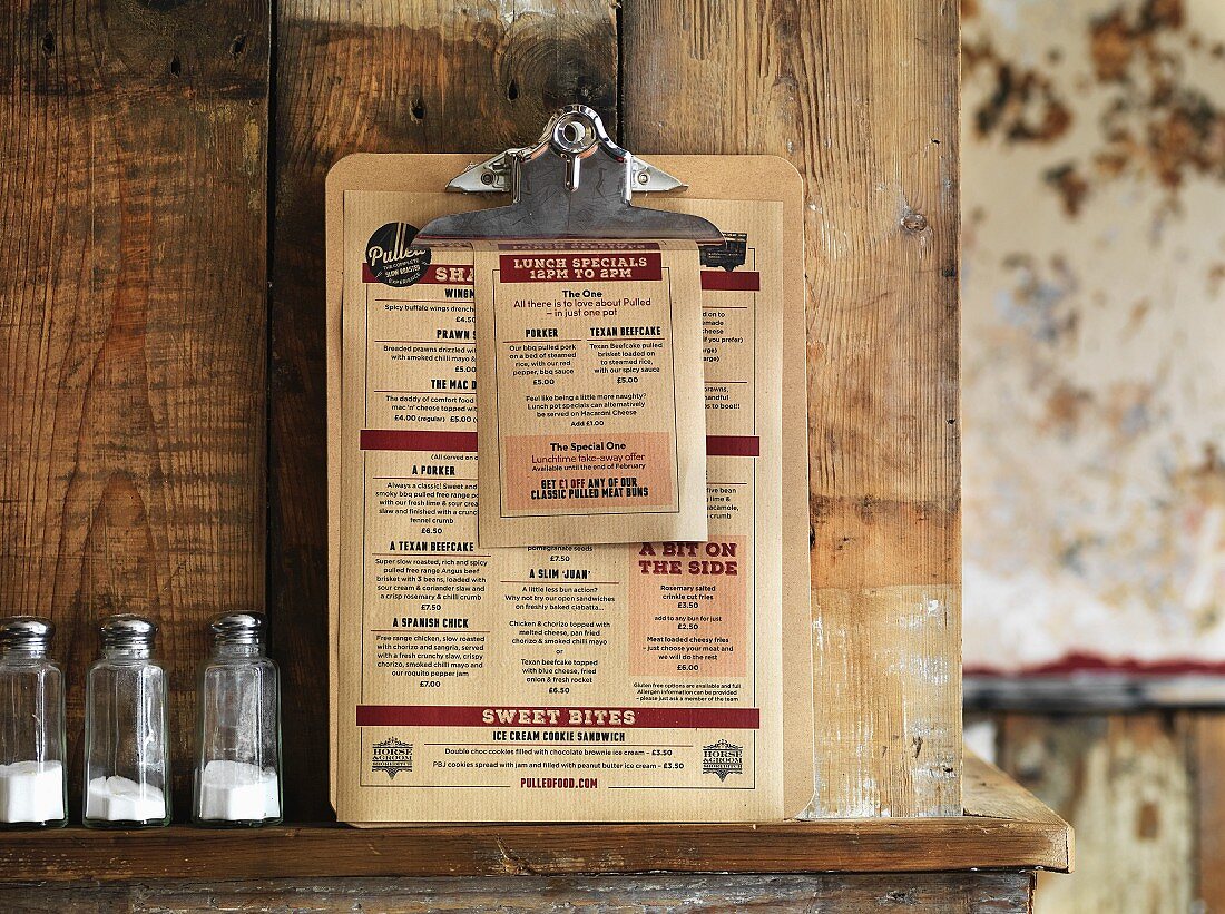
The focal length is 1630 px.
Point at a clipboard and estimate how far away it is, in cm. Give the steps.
Position in the image: (717, 252)
Edge pixels: (472, 158), (810, 795)
Span in the image = sqrt((810 - 472)^2 + (795 - 158)^2) = 721 px
True span: about 34.4 cm
Distance = focal length * true span / span in the image = 1630 * 34.4 / 721 = 77.8 cm
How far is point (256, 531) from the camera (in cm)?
79.1
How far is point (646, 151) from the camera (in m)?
0.800
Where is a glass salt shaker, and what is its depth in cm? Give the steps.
Position in the image: (126, 730)
Edge pixels: (126, 616), (126, 826)
Span in the image = 826 - 616 = 210 px
True span: about 9.8 cm
Distance = focal length * true span / span in the image = 1630 * 9.8 / 210 = 76.1 cm
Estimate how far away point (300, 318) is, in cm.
79.4
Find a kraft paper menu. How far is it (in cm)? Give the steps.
Position in the image: (559, 617)
Edge pixels: (427, 160), (642, 817)
Span in the image = sqrt((642 - 427)^2 + (817 - 160)^2) = 691 px
True span: about 32.4 cm
Distance = focal length * true span / span in the image = 1630 * 32.4 / 691 = 76.4 cm
